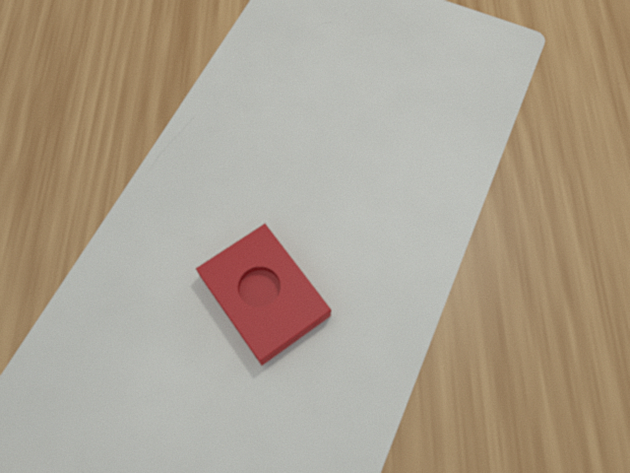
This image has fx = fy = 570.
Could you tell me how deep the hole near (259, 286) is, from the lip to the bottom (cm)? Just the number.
0.7

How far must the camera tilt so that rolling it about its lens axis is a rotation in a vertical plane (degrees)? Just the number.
67

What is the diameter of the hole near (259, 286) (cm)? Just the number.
2.5

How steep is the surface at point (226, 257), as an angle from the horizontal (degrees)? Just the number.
0

